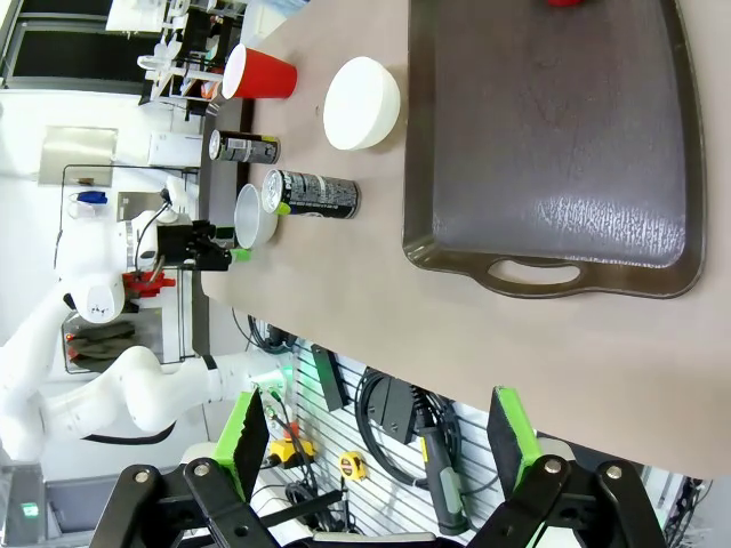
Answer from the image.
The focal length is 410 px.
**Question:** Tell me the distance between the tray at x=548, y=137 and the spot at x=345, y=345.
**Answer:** 368 millimeters.

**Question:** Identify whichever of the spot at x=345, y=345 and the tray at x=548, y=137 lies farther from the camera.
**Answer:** The spot at x=345, y=345.

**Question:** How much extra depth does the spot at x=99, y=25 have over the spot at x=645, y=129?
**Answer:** 2267 millimeters.

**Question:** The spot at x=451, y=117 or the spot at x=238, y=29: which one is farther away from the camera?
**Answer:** The spot at x=238, y=29.

